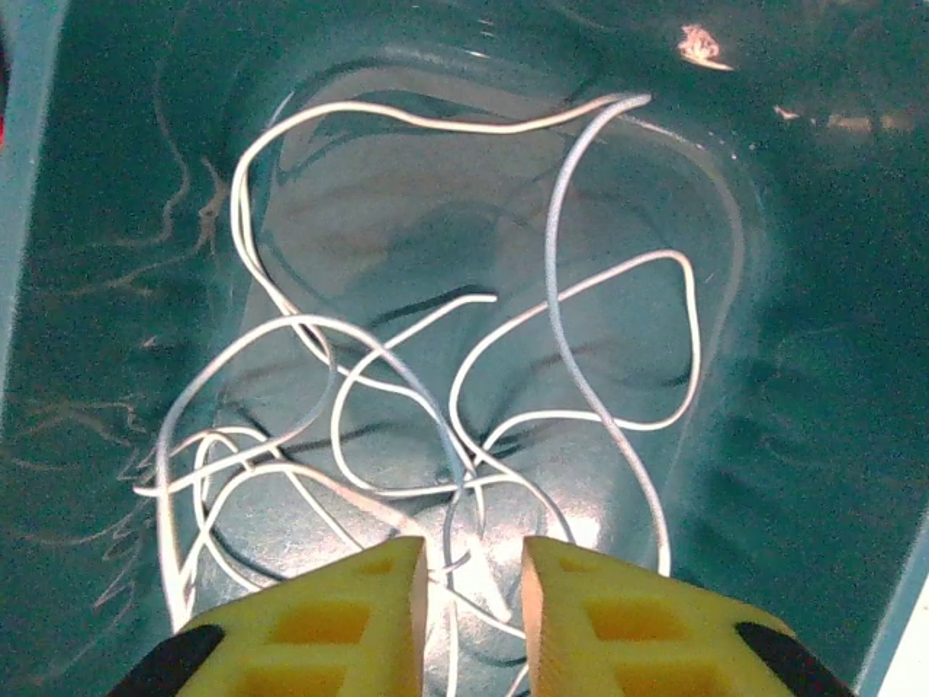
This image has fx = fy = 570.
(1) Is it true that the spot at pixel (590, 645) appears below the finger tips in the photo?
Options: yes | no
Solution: yes
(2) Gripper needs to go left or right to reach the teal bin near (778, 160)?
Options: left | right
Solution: right
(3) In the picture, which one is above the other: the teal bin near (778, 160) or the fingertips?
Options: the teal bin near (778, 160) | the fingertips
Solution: the teal bin near (778, 160)
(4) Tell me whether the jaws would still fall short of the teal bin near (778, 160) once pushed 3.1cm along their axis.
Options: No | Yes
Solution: Yes
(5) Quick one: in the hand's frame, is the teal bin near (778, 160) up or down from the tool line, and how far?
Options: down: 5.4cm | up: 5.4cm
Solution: up: 5.4cm
